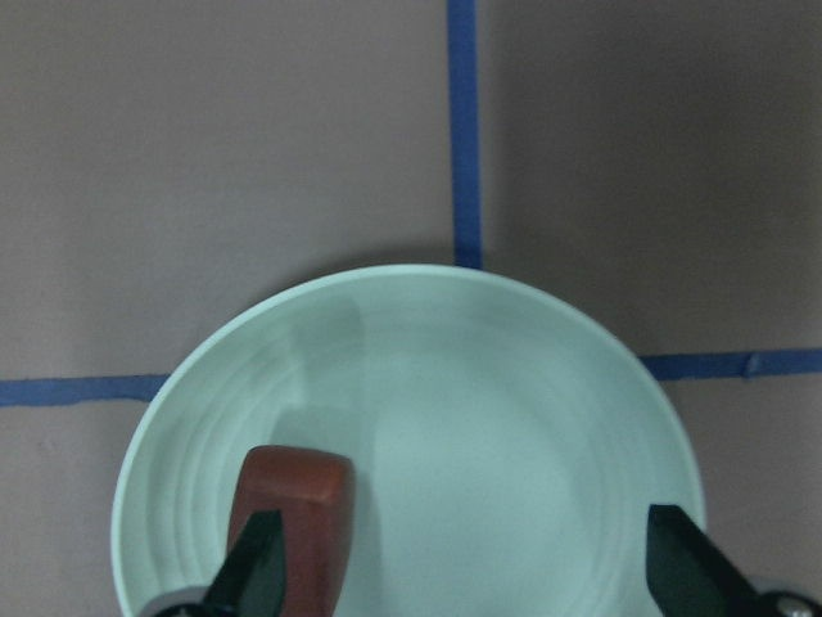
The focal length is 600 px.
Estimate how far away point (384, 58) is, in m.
0.201
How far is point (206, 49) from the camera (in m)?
0.197
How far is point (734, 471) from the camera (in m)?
0.232
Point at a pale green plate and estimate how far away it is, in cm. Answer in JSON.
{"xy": [511, 442], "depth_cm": 21.8}
